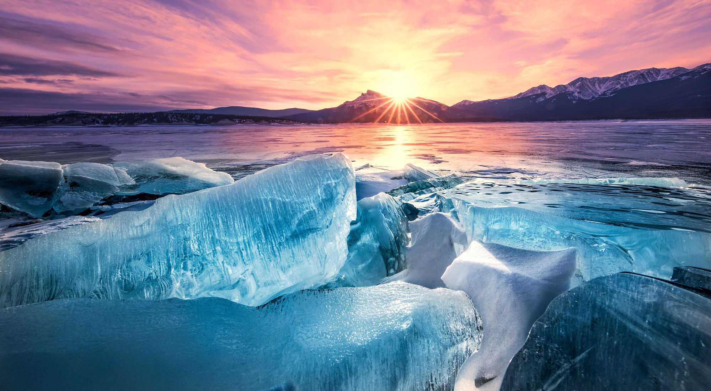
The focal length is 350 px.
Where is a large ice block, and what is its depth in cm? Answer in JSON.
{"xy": [170, 176], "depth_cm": 259.1}
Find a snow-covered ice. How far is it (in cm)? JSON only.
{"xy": [431, 249], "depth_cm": 149.7}
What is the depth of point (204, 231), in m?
1.302
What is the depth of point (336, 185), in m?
1.484
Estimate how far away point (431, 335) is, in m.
1.071
